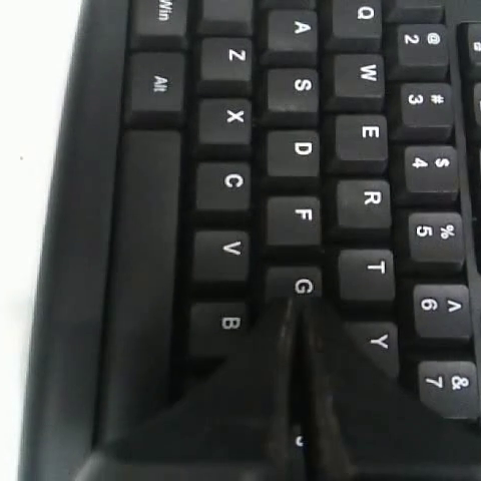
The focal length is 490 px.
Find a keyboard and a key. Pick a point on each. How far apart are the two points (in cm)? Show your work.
Keyboard: at (354, 154), depth ≈ 13.5 cm
Key: at (157, 74), depth ≈ 14.1 cm
Difference across the image ≈ 6.0 cm
Depth difference = 14.1 − 13.5 = 0.6 cm
Total distance = √(difference across the image² + depth difference²) = √(6.0² + 0.6²) = 6.0 cm
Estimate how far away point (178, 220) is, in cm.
13.1
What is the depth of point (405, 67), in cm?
14.2
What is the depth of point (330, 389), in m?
0.07
